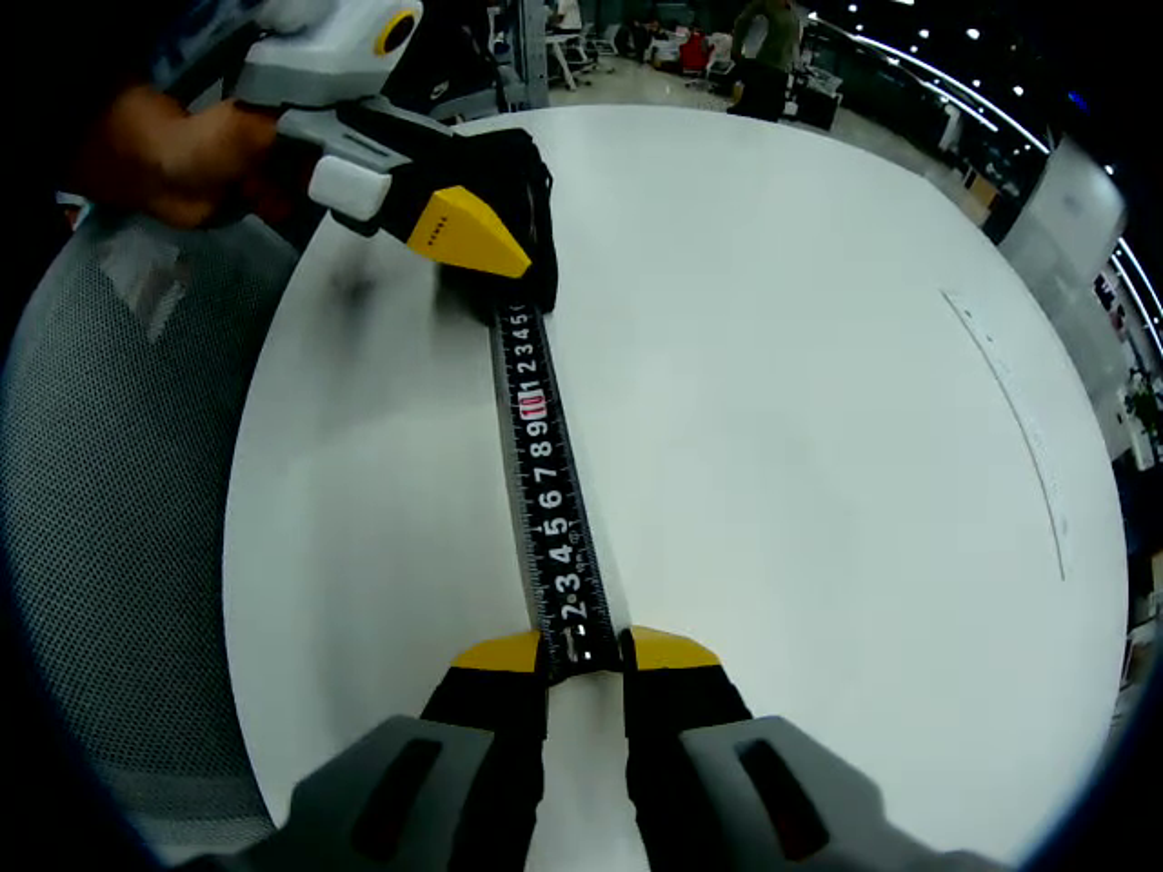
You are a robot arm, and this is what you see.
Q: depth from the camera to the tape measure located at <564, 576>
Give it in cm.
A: That's 12 cm.
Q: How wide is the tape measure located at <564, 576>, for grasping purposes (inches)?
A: About 1 in across.
